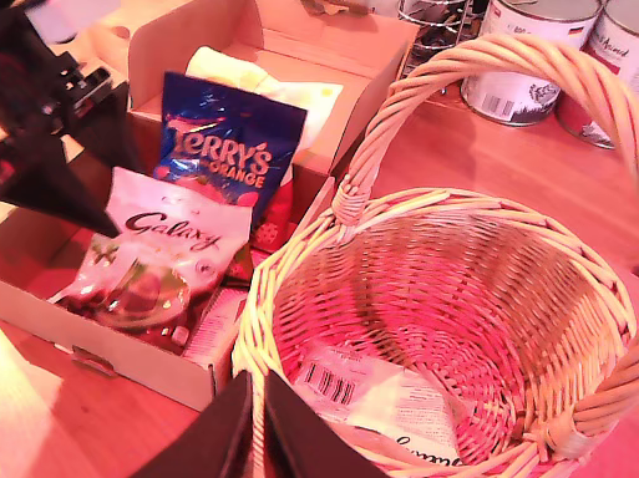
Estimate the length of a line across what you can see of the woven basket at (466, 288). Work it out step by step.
Actual size: about 17.9 cm
Edges: (258, 268), (610, 268)
Size in pixels = 610 - 258 = 352 px
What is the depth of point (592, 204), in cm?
51.6
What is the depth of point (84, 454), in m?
0.363
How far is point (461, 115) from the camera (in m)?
0.605
